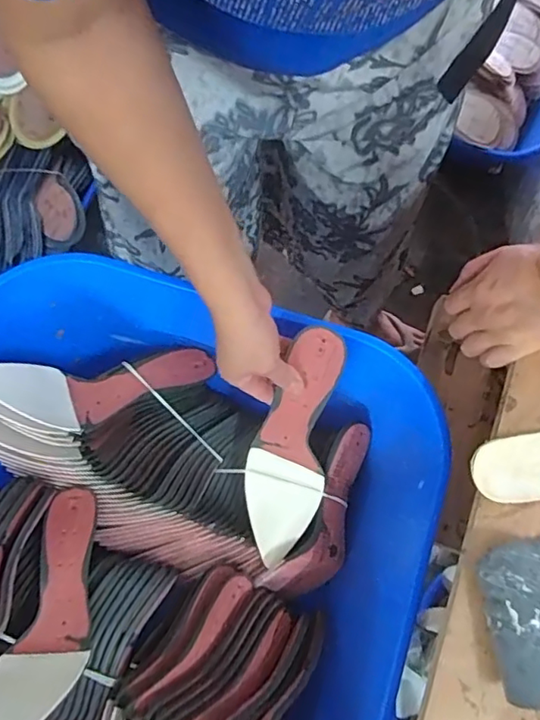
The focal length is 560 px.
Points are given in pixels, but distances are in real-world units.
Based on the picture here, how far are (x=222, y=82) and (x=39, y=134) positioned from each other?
663 mm

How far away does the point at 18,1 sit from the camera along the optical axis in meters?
0.310

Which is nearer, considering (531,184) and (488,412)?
(488,412)

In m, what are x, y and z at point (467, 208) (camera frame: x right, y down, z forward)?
(0.481, -0.367, 1.389)

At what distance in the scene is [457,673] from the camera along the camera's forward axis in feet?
1.295

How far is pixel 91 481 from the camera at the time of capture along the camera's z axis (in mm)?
612

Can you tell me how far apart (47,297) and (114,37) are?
345mm

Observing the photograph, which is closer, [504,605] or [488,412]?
[504,605]

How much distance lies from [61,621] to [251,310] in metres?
0.360

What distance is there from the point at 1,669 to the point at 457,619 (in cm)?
41.2

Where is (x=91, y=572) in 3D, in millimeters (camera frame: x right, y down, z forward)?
(-185, 220, 570)

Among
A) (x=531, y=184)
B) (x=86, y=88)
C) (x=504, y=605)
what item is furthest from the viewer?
(x=531, y=184)

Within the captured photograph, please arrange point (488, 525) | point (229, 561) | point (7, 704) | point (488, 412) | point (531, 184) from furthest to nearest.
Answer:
point (531, 184) → point (488, 412) → point (229, 561) → point (7, 704) → point (488, 525)

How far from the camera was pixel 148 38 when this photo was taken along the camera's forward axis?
1.179 feet

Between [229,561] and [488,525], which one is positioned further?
[229,561]

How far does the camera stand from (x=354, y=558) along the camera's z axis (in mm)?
593

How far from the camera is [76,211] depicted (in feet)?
3.475

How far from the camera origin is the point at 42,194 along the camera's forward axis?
107.3cm

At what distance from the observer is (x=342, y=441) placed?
609 millimetres

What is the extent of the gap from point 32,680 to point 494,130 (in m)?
1.264

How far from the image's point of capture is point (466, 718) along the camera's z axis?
386 mm

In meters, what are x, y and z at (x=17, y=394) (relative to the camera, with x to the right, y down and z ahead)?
(-0.256, 0.035, 0.568)

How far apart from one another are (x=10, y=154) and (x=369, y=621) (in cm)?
103.9
